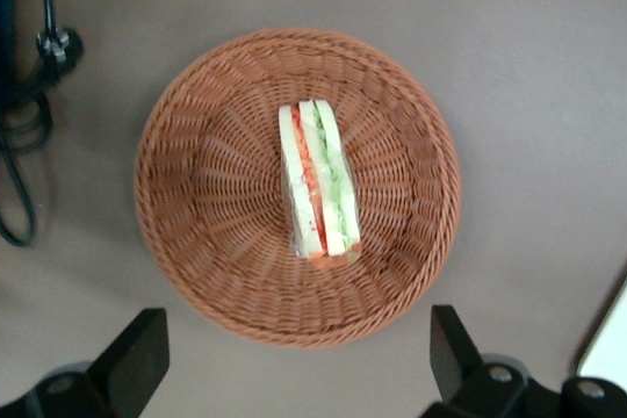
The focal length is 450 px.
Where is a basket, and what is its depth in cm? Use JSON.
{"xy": [204, 251], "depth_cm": 45.0}
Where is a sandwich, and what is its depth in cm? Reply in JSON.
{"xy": [318, 184], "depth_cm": 36.0}
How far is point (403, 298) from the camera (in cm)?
41.2
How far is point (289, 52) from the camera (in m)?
0.390
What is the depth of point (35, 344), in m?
0.491
